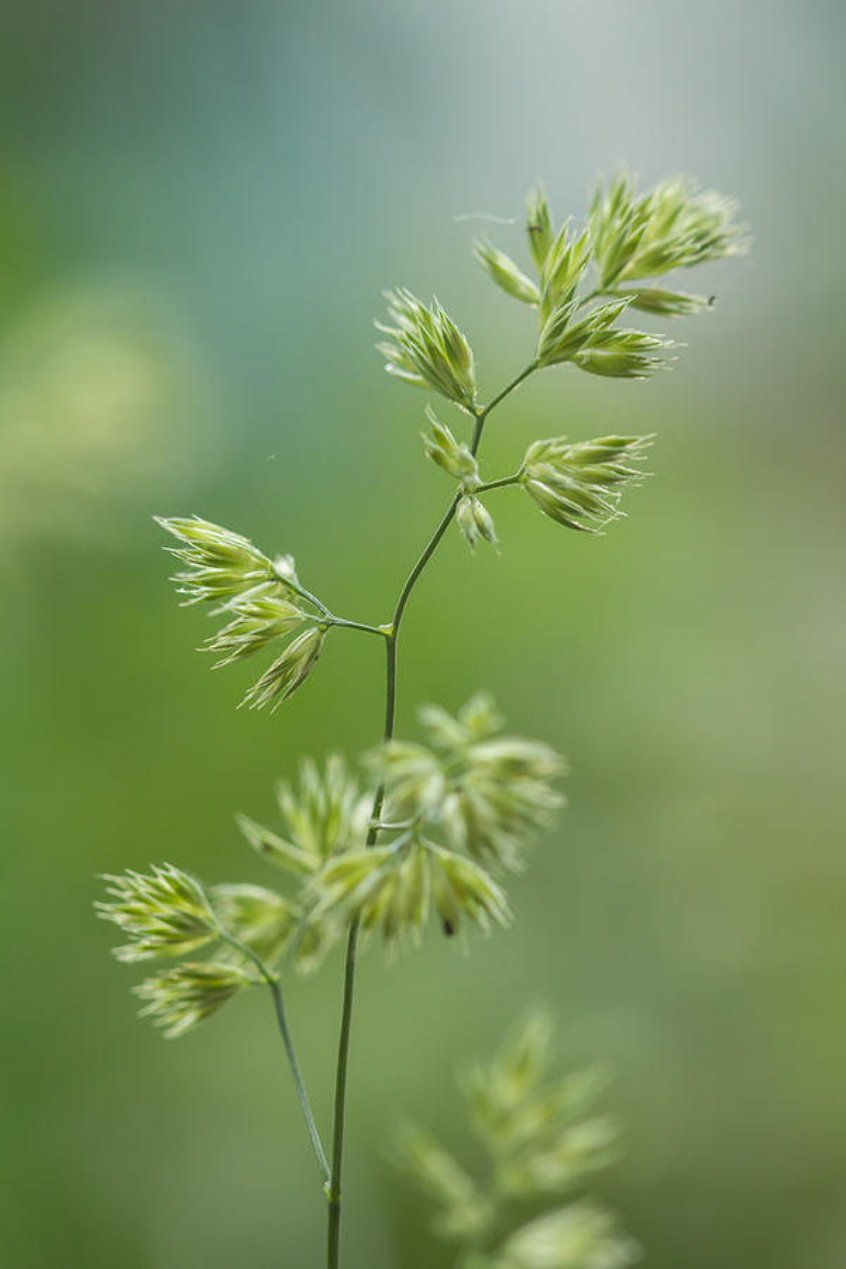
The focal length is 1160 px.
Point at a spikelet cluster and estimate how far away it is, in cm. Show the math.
Position in the image: (444, 828)
Edges: (363, 927), (518, 738)
Size in pixels = √((518 − 363)² + (927 − 738)²) = 244 px
Real size ≈ 2.0 cm
Distance = focal length × real size / size in pixels = 1160 × 2.0 / 244 = 9.5 cm
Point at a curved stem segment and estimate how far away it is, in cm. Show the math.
Position in the image: (288, 1046)
Edges: (220, 925), (327, 1187)
Size in pixels = √((327 − 220)² + (1187 − 925)²) = 283 px
Real size ≈ 2.7 cm
Distance = focal length × real size / size in pixels = 1160 × 2.7 / 283 = 11.1 cm
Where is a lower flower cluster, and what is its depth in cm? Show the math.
Position in the image: (343, 873)
Edges: (119, 958), (559, 759)
Size in pixels = √((559 − 119)² + (958 − 759)²) = 483 px
Real size ≈ 4.1 cm
Distance = focal length × real size / size in pixels = 1160 × 4.1 / 483 = 9.8 cm
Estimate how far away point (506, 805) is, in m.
0.091
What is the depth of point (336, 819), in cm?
12.3
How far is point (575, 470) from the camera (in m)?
0.106
